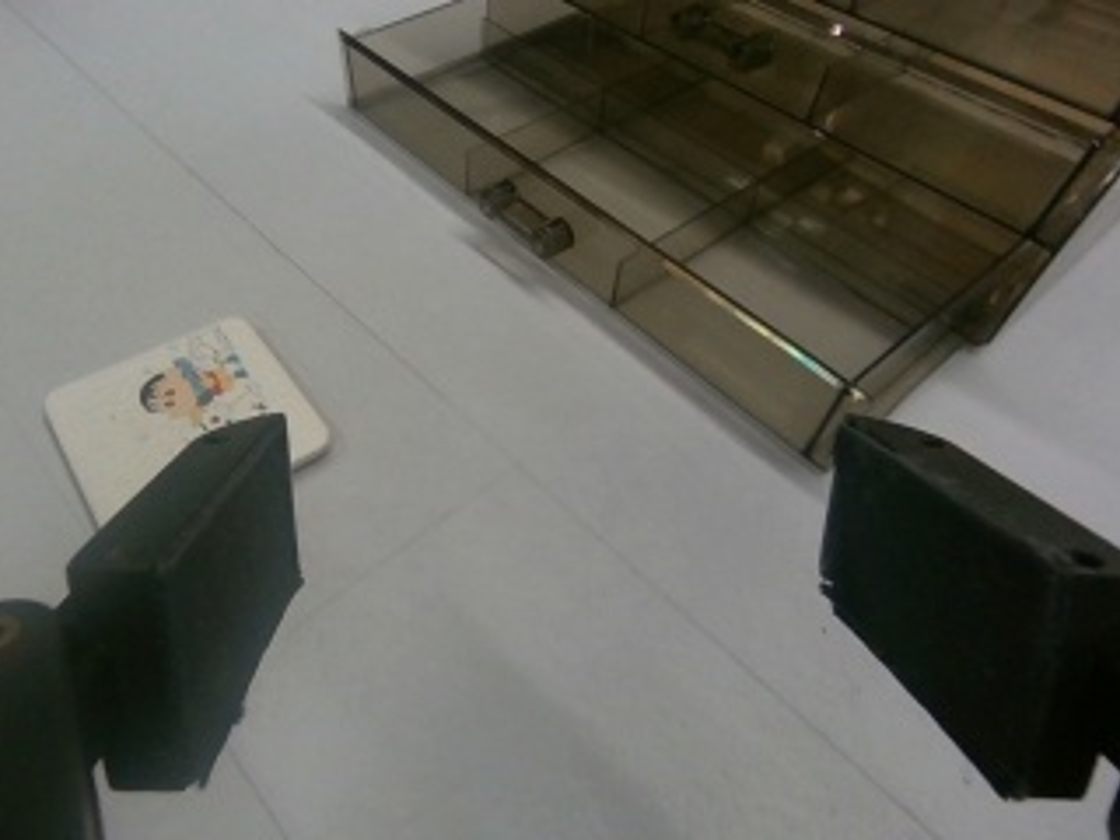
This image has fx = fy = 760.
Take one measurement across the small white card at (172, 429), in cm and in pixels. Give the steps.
Physical span ≈ 5.6 cm
Opposite edges: (73, 471), (290, 380)
Apparent span = sqrt((290 - 73)^2 + (471 - 380)^2) = 235 px
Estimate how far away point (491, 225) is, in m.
0.258
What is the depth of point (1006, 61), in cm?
19.0
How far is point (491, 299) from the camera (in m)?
0.235
